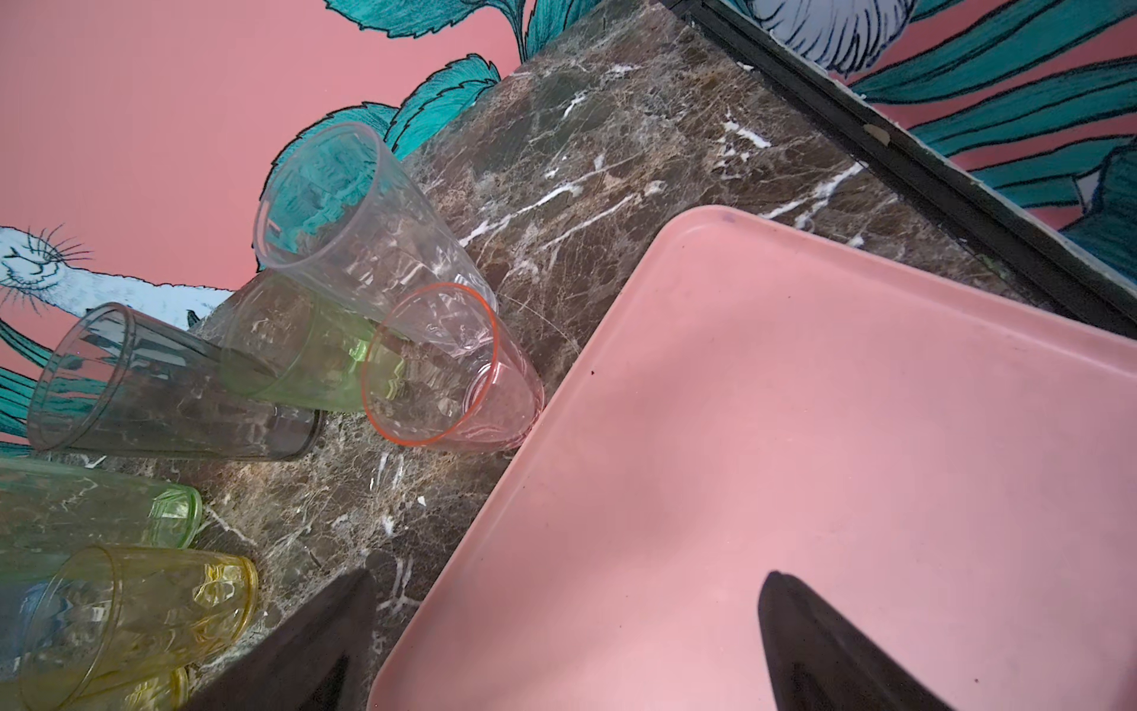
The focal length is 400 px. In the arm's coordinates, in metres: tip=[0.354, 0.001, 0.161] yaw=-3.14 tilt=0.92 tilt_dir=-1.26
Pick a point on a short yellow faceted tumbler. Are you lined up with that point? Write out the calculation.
Short yellow faceted tumbler: pixel (136, 611)
Spot straight below the gripper: (659, 567)
Gap right in the picture ~ -0.296 m
Gap up in the picture ~ -0.022 m
Picture right, in the arm's axes = (cos(yaw), sin(yaw)) = (cos(-3.14), sin(-3.14)) = (-1.000, -0.002)
Picture up, in the arm's axes = (-sin(yaw), cos(yaw)) = (0.002, -1.000)
Move = gap right * picture right + gap up * picture up = -0.296 * (-1.000, -0.002) + (-0.022) * (0.002, -1.000) = (0.296, 0.023) m
Target = tip + move = (0.354, 0.001) + (0.296, 0.023) = (0.650, 0.024) m
Length of the move = sqrt(0.296**2 + 0.023**2) = 0.297 m
Lined up (within 0.02 m)? 0.297 >= 0.02, so no
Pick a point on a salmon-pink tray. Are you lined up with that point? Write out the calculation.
Salmon-pink tray: pixel (815, 413)
Spot straight below the gripper: (659, 567)
Gap right in the picture ~ 0.092 m
Gap up in the picture ~ 0.072 m
Picture right, in the arm's axes = (cos(yaw), sin(yaw)) = (cos(-3.14), sin(-3.14)) = (-1.000, -0.002)
Picture up, in the arm's axes = (-sin(yaw), cos(yaw)) = (0.002, -1.000)
Move = gap right * picture right + gap up * picture up = 0.092 * (-1.000, -0.002) + 0.072 * (0.002, -1.000) = (-0.092, -0.072) m
Target = tip + move = (0.354, 0.001) + (-0.092, -0.072) = (0.262, -0.071) m
Length of the move = sqrt((-0.092)**2 + (-0.072)**2) = 0.117 m
Lined up (within 0.02 m)? 0.117 >= 0.02, so no
